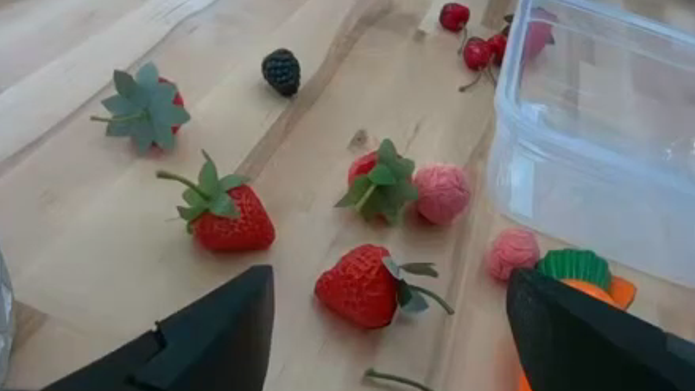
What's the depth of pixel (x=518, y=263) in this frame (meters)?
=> 0.232 meters.
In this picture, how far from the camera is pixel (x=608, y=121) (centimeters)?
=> 35.8 centimeters.
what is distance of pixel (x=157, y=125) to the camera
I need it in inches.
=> 10.1 inches.
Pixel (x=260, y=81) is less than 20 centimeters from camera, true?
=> No.
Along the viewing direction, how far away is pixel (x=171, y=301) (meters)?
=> 0.206 meters.
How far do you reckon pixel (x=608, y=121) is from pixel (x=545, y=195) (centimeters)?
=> 16.0 centimeters.
